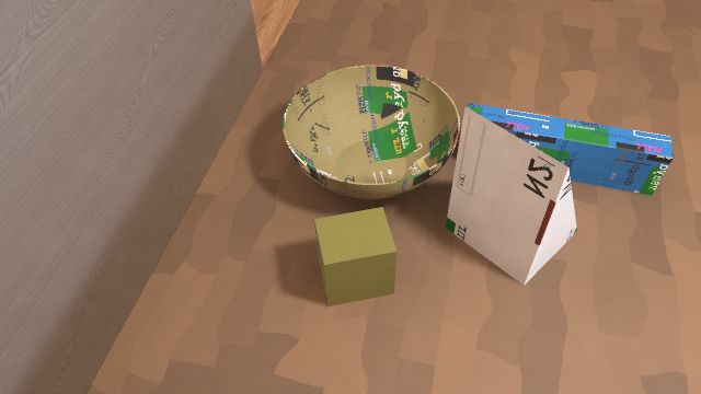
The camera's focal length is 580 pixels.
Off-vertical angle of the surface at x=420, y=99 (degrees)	27
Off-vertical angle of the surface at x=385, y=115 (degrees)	47
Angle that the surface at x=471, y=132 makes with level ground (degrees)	90
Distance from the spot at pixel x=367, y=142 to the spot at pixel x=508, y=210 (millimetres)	161
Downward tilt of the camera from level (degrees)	50
